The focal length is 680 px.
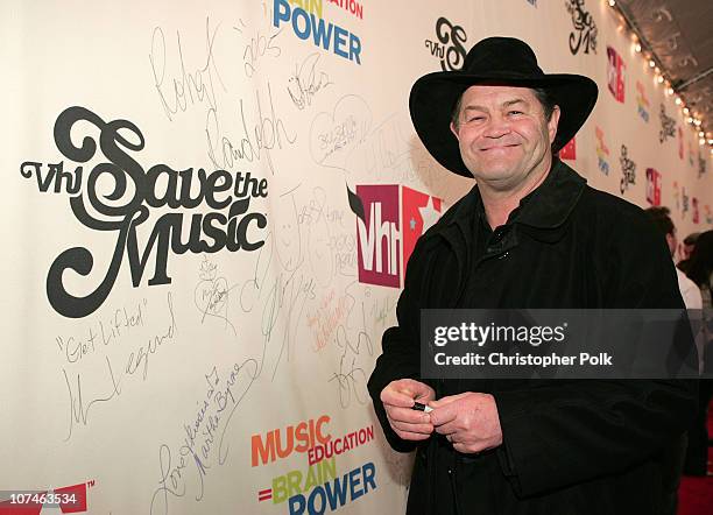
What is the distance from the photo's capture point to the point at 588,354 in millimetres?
1302

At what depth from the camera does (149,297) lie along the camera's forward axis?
181 cm

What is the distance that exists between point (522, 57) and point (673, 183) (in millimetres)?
7170

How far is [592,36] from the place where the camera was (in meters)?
4.84

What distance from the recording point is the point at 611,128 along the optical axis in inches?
207

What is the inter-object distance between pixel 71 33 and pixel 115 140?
0.27 meters

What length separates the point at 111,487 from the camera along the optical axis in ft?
5.66

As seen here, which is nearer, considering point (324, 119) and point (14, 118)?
point (14, 118)

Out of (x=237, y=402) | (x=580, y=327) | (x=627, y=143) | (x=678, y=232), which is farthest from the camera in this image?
(x=678, y=232)

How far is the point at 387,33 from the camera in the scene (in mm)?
2723

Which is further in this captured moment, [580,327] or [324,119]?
[324,119]

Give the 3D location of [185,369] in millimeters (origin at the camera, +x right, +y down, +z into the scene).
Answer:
(-477, 314, 1897)

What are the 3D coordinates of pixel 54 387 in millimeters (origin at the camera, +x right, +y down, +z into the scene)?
(-713, 307, 1603)

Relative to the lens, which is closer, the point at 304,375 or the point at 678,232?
the point at 304,375

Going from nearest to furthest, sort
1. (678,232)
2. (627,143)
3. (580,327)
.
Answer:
(580,327) → (627,143) → (678,232)

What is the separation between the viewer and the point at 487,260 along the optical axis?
1.43 metres

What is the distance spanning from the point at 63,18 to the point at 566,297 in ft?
4.33

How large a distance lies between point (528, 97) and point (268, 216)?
935 millimetres

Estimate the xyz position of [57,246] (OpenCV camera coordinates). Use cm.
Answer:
(-71, -3, 162)

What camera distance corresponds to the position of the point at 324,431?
2.38 meters

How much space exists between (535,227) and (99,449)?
3.88ft

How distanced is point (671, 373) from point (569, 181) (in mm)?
443

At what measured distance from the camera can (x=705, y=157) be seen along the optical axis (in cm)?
1048
